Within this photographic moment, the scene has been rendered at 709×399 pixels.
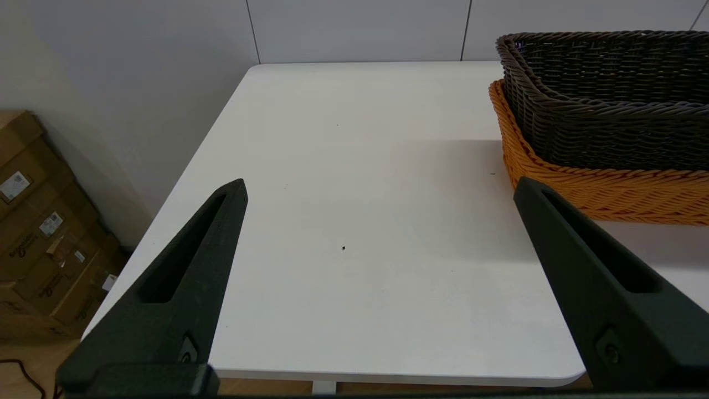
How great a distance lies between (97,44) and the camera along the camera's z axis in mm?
683

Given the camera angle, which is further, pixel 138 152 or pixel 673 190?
pixel 138 152

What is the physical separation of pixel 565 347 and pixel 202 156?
0.47 meters

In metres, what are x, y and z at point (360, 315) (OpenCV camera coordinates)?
(0.000, 0.097, 0.313)

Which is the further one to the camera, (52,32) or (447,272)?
(52,32)

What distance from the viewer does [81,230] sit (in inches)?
37.72

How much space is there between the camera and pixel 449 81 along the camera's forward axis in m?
0.63

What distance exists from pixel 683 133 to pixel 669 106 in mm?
31

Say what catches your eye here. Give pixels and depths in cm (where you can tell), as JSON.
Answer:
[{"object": "counter", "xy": [354, 194], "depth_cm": 42.5}, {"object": "orange basket", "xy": [604, 188], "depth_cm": 33.0}, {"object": "dark basket", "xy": [609, 95]}]

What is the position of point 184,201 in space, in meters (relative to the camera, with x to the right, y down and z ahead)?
(-0.207, -0.003, 0.420)

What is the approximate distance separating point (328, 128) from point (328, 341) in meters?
0.32

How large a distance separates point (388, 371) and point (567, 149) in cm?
25.7

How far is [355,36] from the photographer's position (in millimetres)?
663

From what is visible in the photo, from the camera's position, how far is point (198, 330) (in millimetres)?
80

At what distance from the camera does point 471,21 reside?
2.115ft

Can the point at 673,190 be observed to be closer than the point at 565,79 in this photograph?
Yes

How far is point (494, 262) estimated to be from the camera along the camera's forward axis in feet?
1.15

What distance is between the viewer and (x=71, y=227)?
926 millimetres
